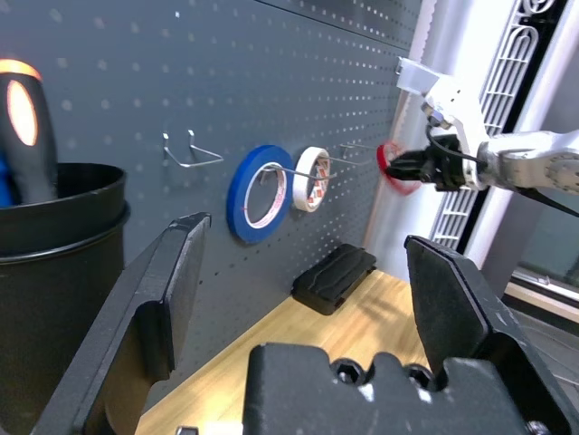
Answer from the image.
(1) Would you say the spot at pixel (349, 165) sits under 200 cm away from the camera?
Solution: yes
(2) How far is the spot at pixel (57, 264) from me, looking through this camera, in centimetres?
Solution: Looks like 14.7 cm.
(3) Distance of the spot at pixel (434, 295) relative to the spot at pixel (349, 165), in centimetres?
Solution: About 54.9 cm apart.
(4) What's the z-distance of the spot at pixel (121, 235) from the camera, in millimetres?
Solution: Its depth is about 174 mm.
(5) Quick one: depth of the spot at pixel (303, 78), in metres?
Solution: The spot at pixel (303, 78) sits about 0.428 m away.
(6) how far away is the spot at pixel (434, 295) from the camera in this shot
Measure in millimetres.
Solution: Looks like 103 mm.
